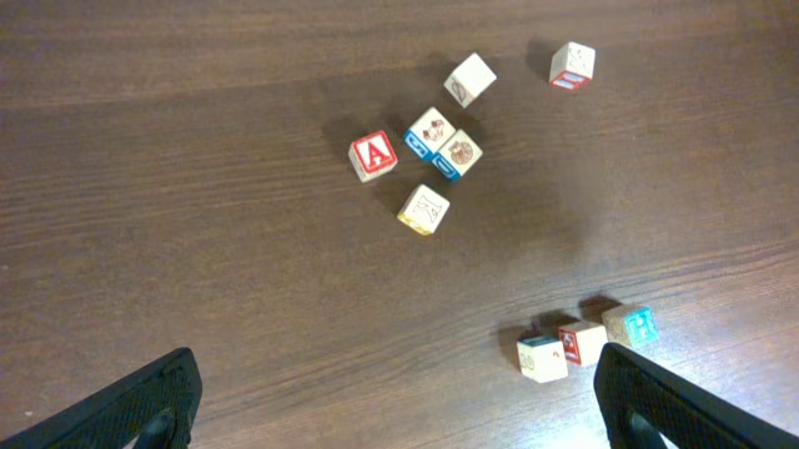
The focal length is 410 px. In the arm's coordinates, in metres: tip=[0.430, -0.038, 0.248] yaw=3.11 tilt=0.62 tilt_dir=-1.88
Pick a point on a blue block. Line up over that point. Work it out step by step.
Blue block: pixel (639, 322)
Going straight down, the gripper lands at: (339, 304)
Offset right in the picture ≈ 0.265 m
Offset up in the picture ≈ -0.015 m
Picture right, in the arm's axes = (cos(yaw), sin(yaw)) = (cos(3.11), sin(3.11)) = (-1.000, 0.032)
Picture up, in the arm's axes = (-sin(yaw), cos(yaw)) = (-0.032, -1.000)
Move = offset right × picture right + offset up × picture up = 0.265 × (-1.000, 0.032) + (-0.015) × (-0.032, -1.000) = (-0.265, 0.023) m
New position = tip + move = (0.430, -0.038) + (-0.265, 0.023) = (0.165, -0.015) m
Length of the move = √((-0.265)² + 0.023²) = 0.266 m
Lined up before the move (within 0.02 m)? 0.266 ≥ 0.02, so no
